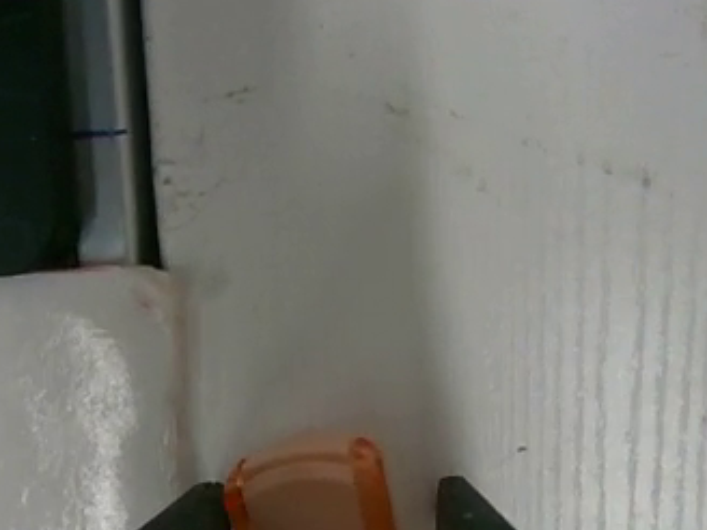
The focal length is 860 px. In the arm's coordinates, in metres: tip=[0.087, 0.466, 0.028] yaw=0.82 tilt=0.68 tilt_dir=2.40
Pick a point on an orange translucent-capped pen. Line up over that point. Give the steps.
Orange translucent-capped pen: at (307, 500)
Spot straight below the gripper: (332, 497)
Offset right in the image ≈ -0.004 m
Offset up in the image ≈ 0.002 m
Image right, in the arm's axes = (cos(yaw), sin(yaw)) = (cos(0.82), sin(0.82)) = (0.682, 0.731)
Image up, in the arm's axes = (-sin(yaw), cos(yaw)) = (-0.731, 0.682)
Move = offset right × image right + offset up × image up = -0.004 × (0.682, 0.731) + 0.002 × (-0.731, 0.682) = (-0.004, -0.002) m
Goal = tip + move = (0.087, 0.466) + (-0.004, -0.002) = (0.083, 0.464) m
Length of the move = √((-0.004)² + (-0.002)²) = 0.004 m
Lined up before moving (within 0.02 m)? 0.004 < 0.02, so yes
